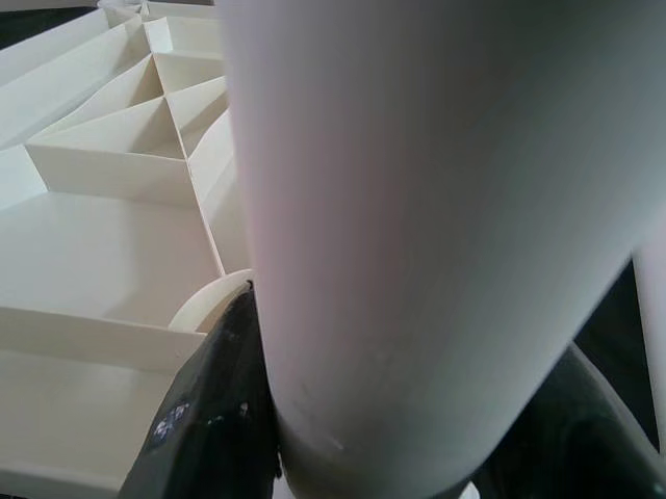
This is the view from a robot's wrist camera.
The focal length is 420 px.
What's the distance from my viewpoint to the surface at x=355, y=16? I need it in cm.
Approximately 4.0 centimeters.
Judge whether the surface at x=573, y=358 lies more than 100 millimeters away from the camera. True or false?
False
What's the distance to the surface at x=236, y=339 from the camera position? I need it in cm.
Depth: 6.5 centimeters.
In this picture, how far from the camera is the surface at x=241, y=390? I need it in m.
About 0.060 meters from the camera.
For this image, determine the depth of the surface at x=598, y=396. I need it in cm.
Roughly 6.1 centimeters from the viewpoint.
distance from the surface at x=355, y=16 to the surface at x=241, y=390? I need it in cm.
I'd say 5.0 centimeters.
